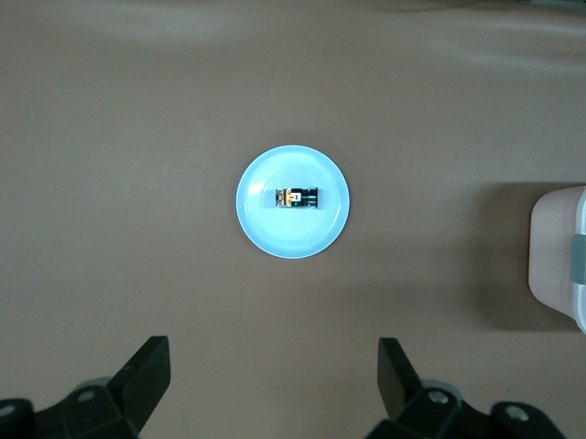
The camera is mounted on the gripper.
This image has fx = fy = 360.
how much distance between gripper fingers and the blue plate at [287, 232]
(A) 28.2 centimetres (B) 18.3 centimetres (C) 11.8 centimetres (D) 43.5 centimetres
D

